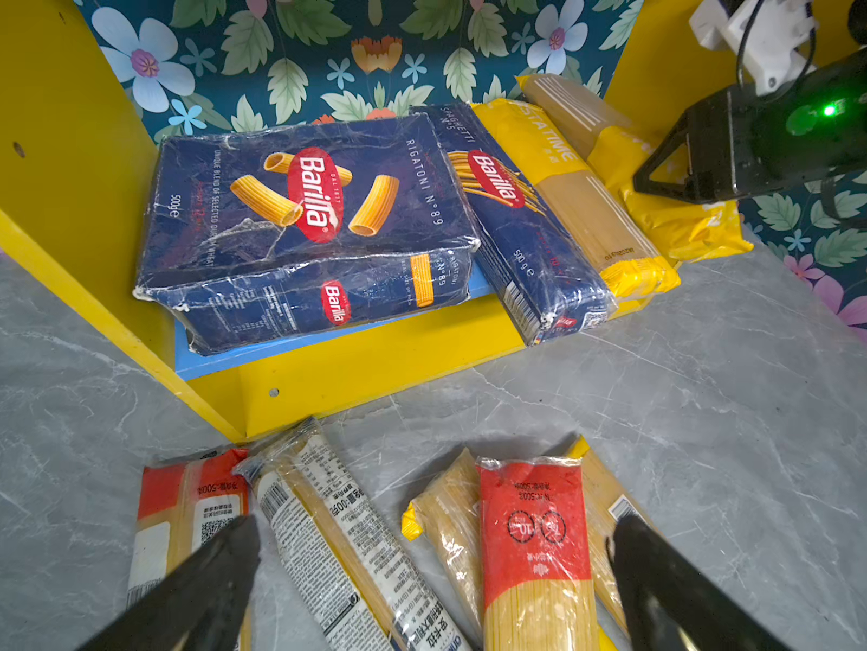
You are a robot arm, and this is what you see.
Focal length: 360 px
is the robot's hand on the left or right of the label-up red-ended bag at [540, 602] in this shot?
left
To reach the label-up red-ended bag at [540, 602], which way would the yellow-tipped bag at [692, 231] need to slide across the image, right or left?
left
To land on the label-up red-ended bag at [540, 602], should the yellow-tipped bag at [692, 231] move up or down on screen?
down
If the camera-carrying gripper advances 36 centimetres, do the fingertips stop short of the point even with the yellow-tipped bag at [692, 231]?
no
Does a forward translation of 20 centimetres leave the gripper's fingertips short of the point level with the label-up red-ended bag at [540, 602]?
no
